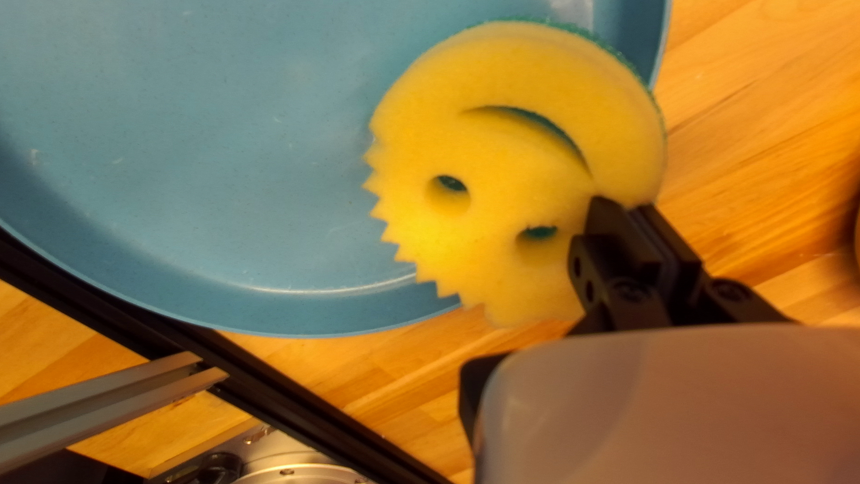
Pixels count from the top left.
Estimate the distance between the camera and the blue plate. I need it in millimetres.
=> 195
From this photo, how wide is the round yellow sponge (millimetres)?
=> 71
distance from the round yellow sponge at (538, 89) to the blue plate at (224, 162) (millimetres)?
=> 131
